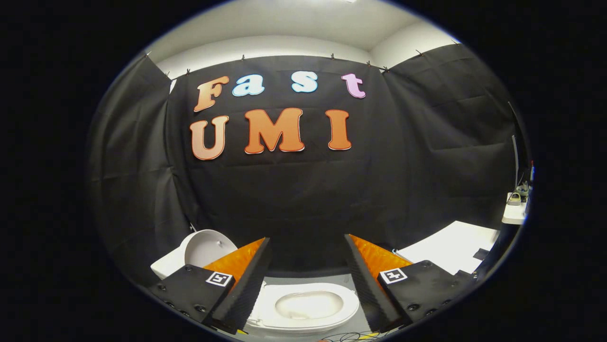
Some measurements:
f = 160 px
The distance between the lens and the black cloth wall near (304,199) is 101 cm.
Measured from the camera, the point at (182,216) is 83 cm away.
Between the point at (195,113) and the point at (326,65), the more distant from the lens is the point at (326,65).
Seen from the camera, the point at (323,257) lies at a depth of 107 cm.
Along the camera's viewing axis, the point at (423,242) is 41 cm out.
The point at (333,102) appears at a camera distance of 104 cm.
